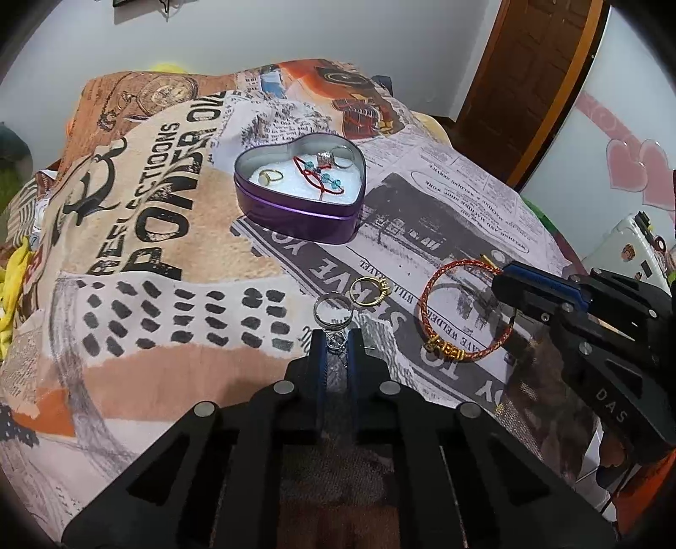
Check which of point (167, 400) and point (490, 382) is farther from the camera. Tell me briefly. Point (490, 382) is further away.
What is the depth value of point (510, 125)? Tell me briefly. The camera is 130.7cm from point (510, 125).
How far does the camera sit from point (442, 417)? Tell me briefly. Depth: 6.5cm.
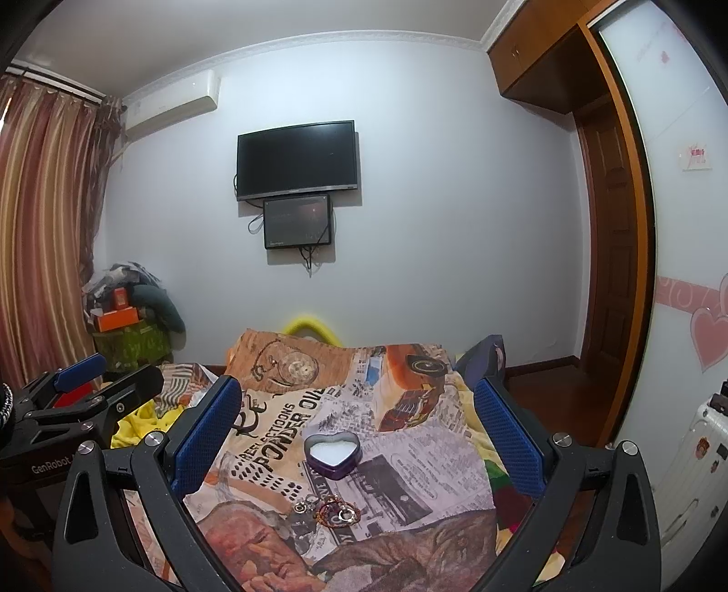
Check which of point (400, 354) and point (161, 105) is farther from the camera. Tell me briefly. Point (161, 105) is further away.
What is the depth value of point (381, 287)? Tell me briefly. The camera is 165.9cm from point (381, 287).
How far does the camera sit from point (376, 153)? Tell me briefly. Depth: 151.3cm.
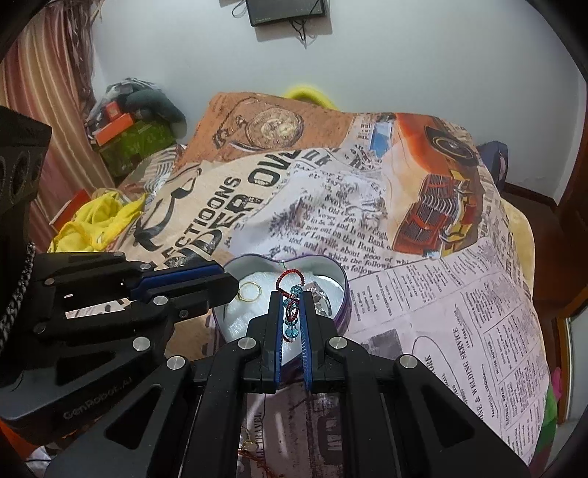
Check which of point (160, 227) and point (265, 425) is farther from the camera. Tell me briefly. Point (160, 227) is further away.
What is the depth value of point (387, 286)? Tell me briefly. The camera is 17.2cm from point (387, 286).
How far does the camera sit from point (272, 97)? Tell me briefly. Depth: 55.0cm.
